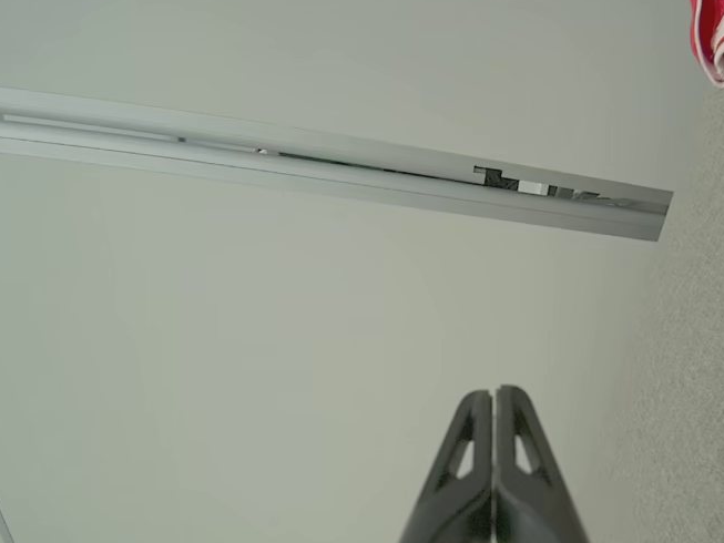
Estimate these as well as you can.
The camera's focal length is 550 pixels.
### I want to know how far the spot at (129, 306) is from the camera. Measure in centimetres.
71.2 cm

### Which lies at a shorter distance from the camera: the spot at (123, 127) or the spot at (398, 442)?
the spot at (123, 127)

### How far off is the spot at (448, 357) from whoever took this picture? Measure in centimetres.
68.8 cm

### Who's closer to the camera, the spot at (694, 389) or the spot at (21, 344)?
the spot at (694, 389)

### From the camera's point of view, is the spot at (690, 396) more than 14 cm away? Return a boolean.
true

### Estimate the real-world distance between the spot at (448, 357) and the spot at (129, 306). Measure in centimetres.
38.3 cm

